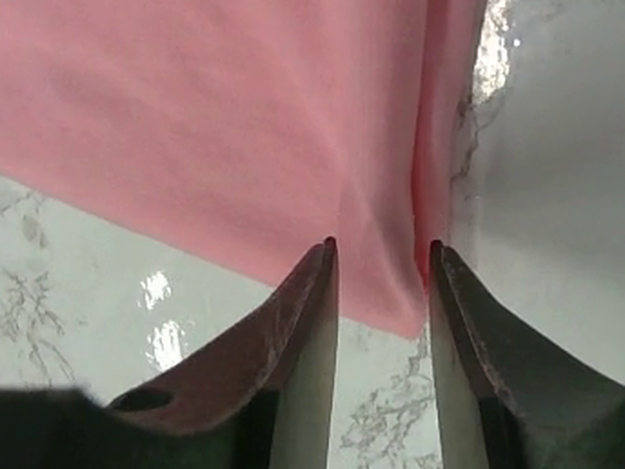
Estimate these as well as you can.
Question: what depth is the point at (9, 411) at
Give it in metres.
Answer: It's about 0.037 m away.

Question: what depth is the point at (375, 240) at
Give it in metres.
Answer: It's about 0.160 m away.

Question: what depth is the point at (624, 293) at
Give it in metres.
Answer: It's about 0.144 m away.

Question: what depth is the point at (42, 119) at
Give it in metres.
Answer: It's about 0.215 m away.

